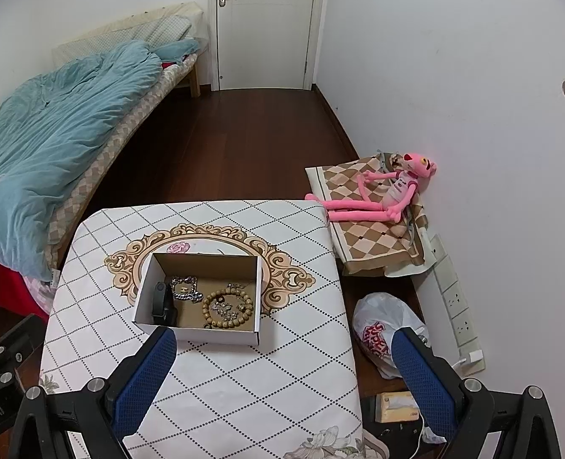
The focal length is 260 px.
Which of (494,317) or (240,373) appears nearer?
(240,373)

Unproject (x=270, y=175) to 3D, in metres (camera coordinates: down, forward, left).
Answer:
(-0.285, 1.348, 0.062)

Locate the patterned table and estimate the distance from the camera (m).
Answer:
[242, 394], 0.316 m

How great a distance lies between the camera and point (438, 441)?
0.476 metres

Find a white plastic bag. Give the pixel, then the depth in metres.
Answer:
(382, 335), 0.631 metres

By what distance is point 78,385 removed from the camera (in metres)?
0.276

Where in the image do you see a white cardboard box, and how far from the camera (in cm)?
(217, 336), 33.0 cm

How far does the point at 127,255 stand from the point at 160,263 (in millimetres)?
122

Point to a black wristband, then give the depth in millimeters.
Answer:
(161,303), 346 millimeters

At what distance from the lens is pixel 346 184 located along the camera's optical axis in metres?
0.961

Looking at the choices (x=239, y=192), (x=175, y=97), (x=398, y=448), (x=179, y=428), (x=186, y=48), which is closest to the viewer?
(x=179, y=428)

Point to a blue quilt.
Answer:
(32, 136)

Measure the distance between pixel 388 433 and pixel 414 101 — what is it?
1.120 m

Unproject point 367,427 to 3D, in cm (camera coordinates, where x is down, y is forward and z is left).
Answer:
(59.1, 58.9, -26.1)

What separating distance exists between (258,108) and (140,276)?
182.1 cm

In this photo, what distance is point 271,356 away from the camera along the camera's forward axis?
358mm

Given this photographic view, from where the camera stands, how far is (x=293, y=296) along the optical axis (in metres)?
0.427

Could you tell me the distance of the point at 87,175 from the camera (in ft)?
2.102

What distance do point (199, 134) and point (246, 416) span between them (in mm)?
1671

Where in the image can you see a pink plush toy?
[386,191]

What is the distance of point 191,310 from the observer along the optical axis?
15.57 inches

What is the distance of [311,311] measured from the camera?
1.347 feet

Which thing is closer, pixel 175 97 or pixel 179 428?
pixel 179 428
